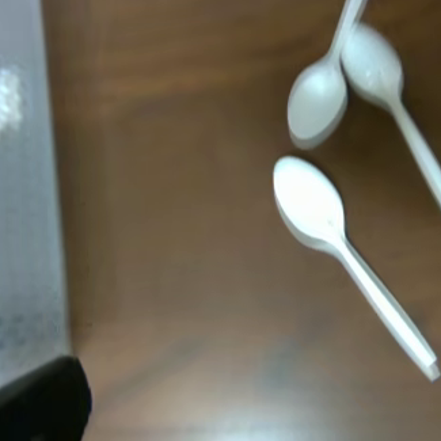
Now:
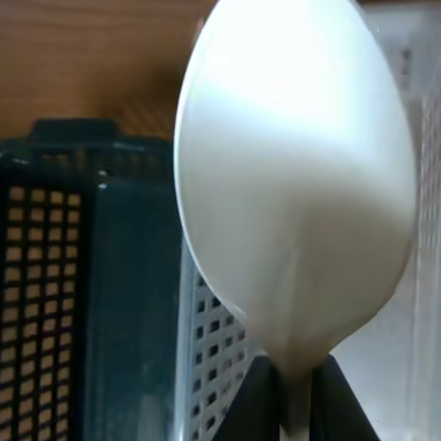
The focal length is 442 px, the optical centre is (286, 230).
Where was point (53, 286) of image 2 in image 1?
out of view
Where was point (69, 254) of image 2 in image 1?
out of view
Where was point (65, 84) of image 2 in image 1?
out of view
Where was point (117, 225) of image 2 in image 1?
out of view
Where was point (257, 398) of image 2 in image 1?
on the gripper
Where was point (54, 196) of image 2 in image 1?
out of view
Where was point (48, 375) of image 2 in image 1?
out of view
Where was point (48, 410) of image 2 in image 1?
out of view
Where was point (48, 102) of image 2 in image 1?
out of view
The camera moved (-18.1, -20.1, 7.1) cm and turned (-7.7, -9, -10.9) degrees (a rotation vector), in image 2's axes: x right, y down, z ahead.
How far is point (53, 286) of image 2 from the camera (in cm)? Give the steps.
In image 1: out of view, so can't triangulate
Estimated depth ≈ 29.3 cm
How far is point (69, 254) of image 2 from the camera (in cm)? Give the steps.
In image 1: out of view, so can't triangulate
Estimated depth ≈ 30.4 cm
